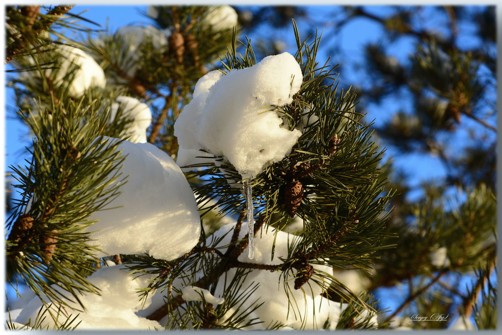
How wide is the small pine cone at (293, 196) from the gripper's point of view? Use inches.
0.8 inches

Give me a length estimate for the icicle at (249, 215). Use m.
0.081 meters

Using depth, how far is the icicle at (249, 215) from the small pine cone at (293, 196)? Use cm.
5.2 centimeters

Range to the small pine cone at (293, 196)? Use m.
0.645 meters

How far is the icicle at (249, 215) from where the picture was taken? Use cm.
62.8 centimeters

